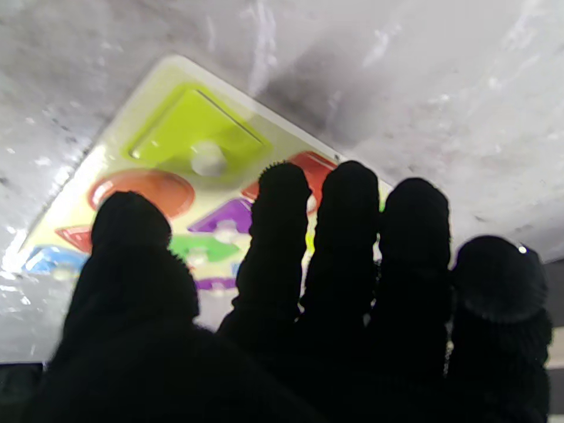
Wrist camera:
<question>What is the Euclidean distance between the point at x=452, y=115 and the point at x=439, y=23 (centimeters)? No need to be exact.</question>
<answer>5 cm.</answer>
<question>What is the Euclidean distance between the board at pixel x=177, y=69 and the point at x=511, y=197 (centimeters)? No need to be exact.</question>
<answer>22 cm.</answer>
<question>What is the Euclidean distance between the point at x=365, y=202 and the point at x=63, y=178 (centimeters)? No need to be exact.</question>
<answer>14 cm.</answer>
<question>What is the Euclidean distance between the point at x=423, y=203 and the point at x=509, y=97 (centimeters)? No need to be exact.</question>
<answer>8 cm.</answer>
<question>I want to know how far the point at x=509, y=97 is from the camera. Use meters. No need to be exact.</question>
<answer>0.13 m.</answer>
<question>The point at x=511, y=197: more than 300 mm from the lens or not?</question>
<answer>No.</answer>
